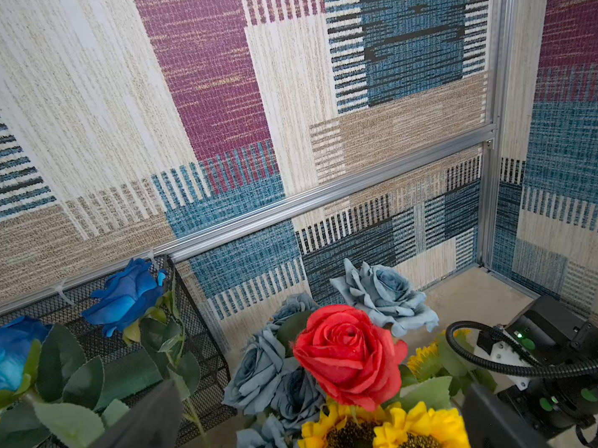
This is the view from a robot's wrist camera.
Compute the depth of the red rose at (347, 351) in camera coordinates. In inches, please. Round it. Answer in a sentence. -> The red rose at (347, 351) is at a depth of 8 in.
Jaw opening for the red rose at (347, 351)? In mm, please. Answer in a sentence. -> The real-world width of the red rose at (347, 351) is close to 78 mm.
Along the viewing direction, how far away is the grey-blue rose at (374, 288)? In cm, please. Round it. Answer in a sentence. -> The grey-blue rose at (374, 288) sits 24 cm from the camera.
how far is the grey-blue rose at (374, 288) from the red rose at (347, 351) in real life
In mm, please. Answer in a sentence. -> The real-world distance between the red rose at (347, 351) and the grey-blue rose at (374, 288) is approximately 60 mm.
